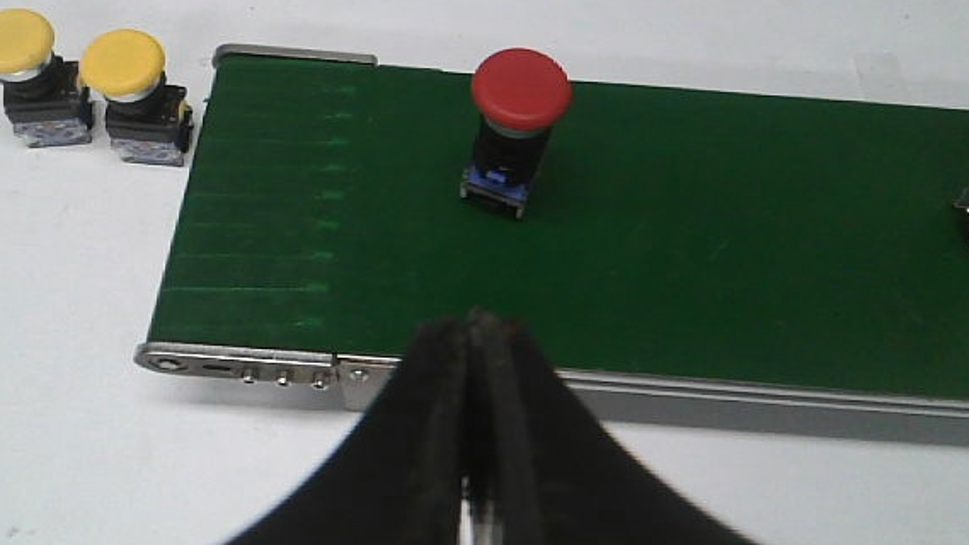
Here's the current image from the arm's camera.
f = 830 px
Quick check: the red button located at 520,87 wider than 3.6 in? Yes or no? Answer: no
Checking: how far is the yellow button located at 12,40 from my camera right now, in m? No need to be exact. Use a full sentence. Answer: In this image, the depth of the yellow button located at 12,40 is roughly 0.40 m.
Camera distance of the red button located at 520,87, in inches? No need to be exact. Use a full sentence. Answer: The range from the camera to the red button located at 520,87 is 13 in.
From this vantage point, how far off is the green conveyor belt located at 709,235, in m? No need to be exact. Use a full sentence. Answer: The green conveyor belt located at 709,235 appears at a camera distance of 0.38 m.
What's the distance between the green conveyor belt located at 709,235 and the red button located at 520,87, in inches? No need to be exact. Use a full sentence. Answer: The distance of the green conveyor belt located at 709,235 from the red button located at 520,87 is about 5 in.
